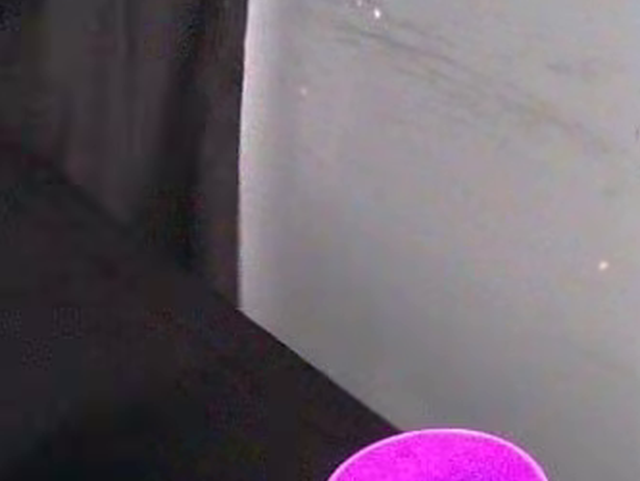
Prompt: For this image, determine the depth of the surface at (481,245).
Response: The surface at (481,245) sits about 30.4 inches away.

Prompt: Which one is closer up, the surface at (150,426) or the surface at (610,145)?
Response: The surface at (150,426) is closer to the camera.

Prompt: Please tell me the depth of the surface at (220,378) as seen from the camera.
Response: Roughly 20.3 inches.

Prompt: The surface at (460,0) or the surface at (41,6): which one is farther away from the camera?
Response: I'd go with the surface at (41,6).

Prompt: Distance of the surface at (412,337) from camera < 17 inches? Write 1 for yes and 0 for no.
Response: 0

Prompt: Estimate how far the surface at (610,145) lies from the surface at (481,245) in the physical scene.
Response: Best guess: 6.9 inches.

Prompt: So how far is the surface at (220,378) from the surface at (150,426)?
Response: About 2.5 inches, straight-line.

